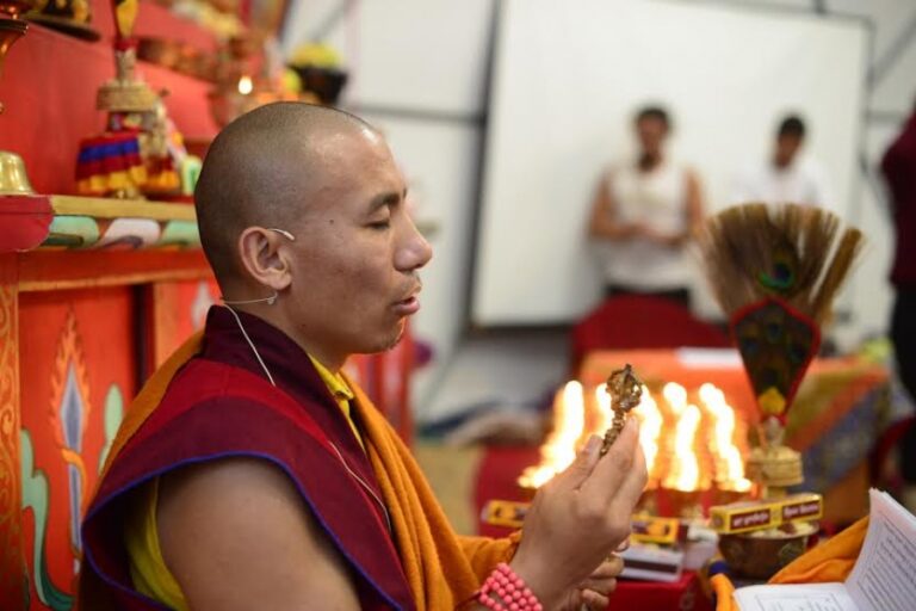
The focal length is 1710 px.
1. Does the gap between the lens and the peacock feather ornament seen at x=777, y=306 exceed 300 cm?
No
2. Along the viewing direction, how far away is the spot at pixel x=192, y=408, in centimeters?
Approx. 185.4 cm
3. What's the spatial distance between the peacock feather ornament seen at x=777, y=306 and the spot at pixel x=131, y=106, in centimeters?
Approx. 95.5 cm
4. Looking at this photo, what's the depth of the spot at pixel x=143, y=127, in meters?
Approx. 2.478 m
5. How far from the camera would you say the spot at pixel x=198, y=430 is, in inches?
Approx. 71.9 in
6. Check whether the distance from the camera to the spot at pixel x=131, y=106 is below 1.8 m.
No
